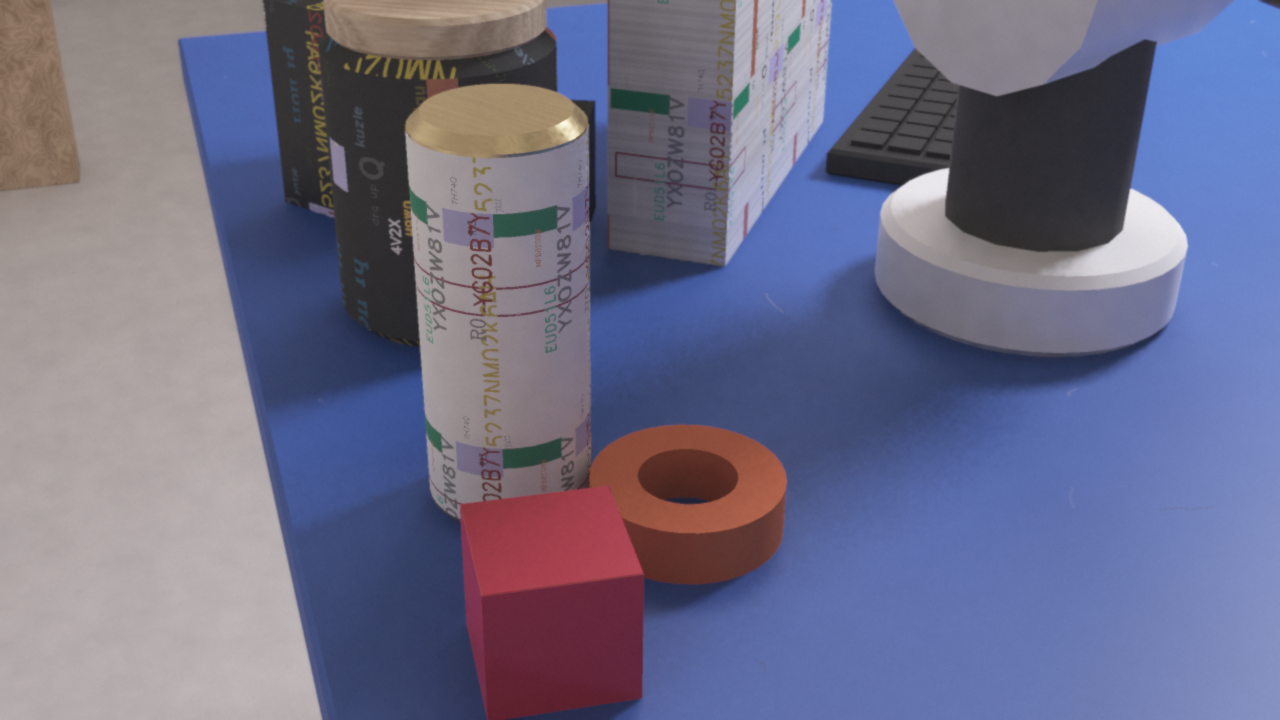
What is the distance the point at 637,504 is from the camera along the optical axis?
46.0 cm

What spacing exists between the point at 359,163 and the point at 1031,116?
0.253 meters

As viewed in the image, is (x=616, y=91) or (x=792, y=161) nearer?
(x=616, y=91)

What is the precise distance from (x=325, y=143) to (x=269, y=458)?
20.1 centimetres

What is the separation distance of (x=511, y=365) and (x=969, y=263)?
217mm

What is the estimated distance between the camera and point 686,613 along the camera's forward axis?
444 millimetres

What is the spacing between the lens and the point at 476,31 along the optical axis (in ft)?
1.731

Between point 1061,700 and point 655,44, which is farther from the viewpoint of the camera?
point 655,44

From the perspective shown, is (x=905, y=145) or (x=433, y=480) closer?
(x=433, y=480)

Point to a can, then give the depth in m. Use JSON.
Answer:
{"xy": [502, 290], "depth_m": 0.433}

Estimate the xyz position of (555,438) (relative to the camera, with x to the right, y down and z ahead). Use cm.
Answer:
(-2.6, 2.4, 46.4)

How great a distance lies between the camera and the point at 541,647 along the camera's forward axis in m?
0.394

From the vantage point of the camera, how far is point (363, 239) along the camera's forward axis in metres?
0.568

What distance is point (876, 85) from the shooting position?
87.5 centimetres

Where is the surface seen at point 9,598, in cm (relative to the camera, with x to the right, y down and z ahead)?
(-77.6, 29.4, 184.1)

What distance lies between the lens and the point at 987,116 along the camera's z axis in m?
0.577

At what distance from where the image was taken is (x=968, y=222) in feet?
1.970

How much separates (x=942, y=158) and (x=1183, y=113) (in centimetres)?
19.2
